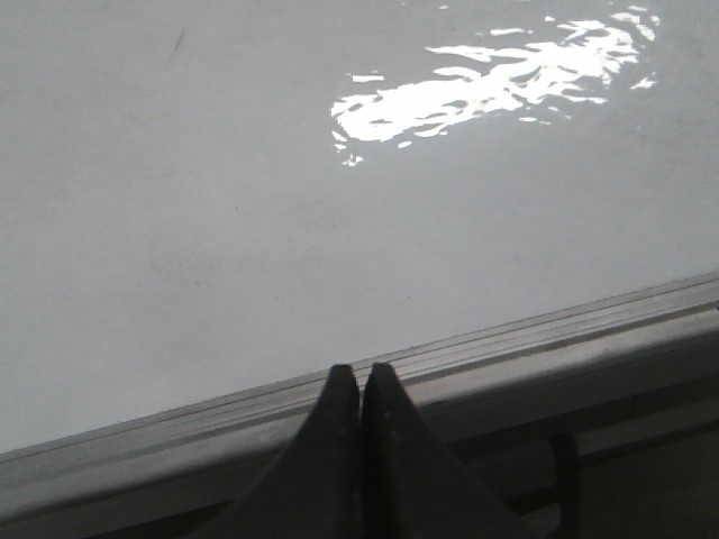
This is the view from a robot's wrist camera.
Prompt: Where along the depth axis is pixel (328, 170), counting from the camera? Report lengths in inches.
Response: Estimated at 7.7 in.

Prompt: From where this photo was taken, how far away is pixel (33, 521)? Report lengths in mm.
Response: Roughly 161 mm from the viewpoint.

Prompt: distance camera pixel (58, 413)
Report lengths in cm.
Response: That's 18.5 cm.

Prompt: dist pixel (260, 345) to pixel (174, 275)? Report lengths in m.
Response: Roughly 0.039 m in a straight line.

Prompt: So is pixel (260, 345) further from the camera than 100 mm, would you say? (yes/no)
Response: yes

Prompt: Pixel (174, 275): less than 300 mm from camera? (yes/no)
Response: yes

